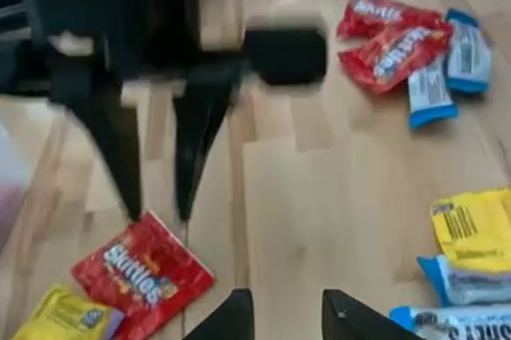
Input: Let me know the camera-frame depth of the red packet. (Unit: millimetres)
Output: 293mm
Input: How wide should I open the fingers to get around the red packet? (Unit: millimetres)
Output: 63mm
